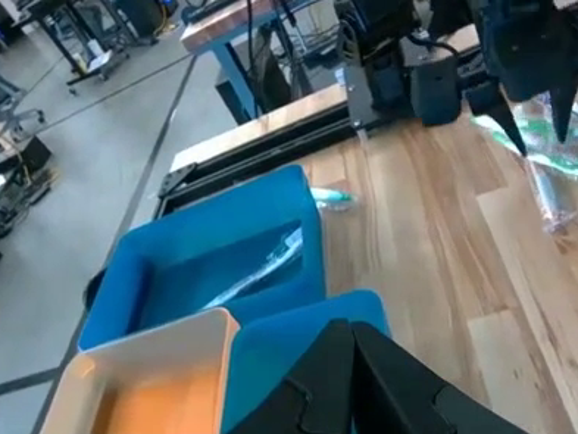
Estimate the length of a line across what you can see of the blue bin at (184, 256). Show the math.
Real span ≈ 26.8 cm
Edges: (94, 300), (319, 228)
Apparent span = √((319 - 94)² + (300 - 228)²) = 236 px
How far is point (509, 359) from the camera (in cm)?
34.5
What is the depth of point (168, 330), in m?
0.444
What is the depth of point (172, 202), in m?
0.727
